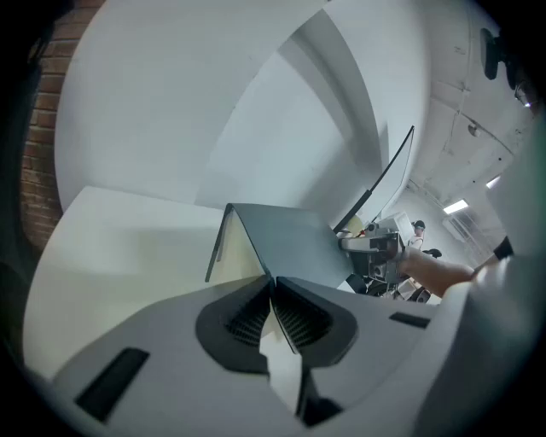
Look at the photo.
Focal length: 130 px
The camera is separated from pixel (390,221) by 9.2in.
The camera is separated from pixel (382,197) by 41.2in.
A string stretched from pixel (300,189) to pixel (382,197) would measure 36.7in.
Measured from the camera, pixel (384,251) is 8.9in away.
